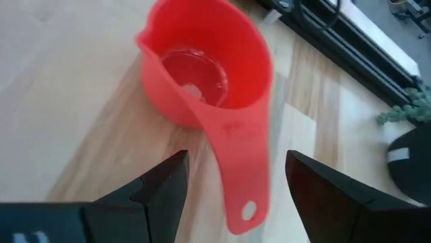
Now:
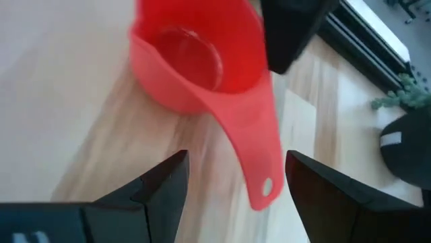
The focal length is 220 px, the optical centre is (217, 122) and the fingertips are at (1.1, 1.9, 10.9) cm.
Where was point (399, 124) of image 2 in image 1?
[406, 139]
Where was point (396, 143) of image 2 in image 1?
[404, 159]
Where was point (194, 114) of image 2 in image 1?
[189, 125]
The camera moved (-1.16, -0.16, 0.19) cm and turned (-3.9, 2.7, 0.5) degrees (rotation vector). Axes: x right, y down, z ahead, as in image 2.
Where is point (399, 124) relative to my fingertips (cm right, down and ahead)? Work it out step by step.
Match in image 1: (406, 139)
Lens distortion: small, but the point shifts too little to triangulate reliably
Depth by eye ≈ 26.4 cm
Right of the camera ≈ 22.1 cm
Down from the camera ≈ 0.3 cm
Offset = (right, down, depth) − fingertips = (22.1, 0.3, 26.4) − (1.1, 1.9, 10.9) = (21.0, -1.6, 15.5) cm
Between the fingers? no
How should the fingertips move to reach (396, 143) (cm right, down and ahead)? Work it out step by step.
Match in image 1: (404, 159)
Lens distortion: small, but the point shifts too little to triangulate reliably
Depth by eye ≈ 25.7 cm
Right of the camera ≈ 21.3 cm
Down from the camera ≈ 2.5 cm
Offset = (right, down, depth) − fingertips = (21.3, 2.5, 25.7) − (1.1, 1.9, 10.9) = (20.2, 0.6, 14.8) cm
Between the fingers? no
